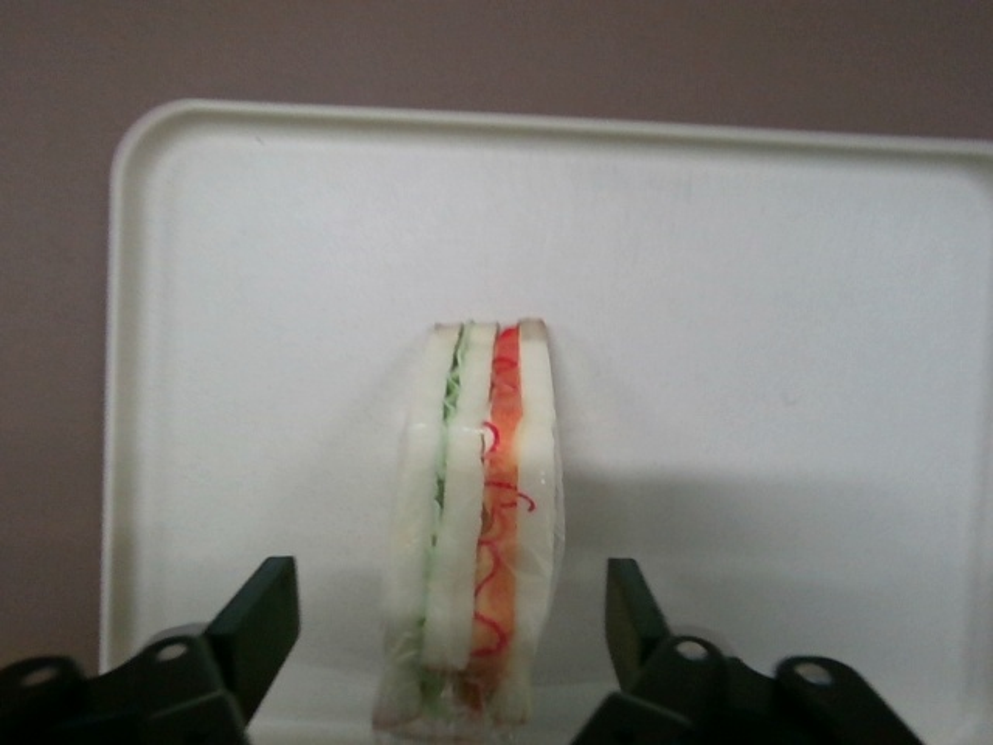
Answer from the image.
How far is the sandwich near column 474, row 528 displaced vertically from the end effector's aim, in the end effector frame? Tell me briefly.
Target offset 0.008m up.
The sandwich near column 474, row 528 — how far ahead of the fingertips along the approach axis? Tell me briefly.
Around 0.011m to go.
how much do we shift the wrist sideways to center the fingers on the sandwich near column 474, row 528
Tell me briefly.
Just about 0.005m right.
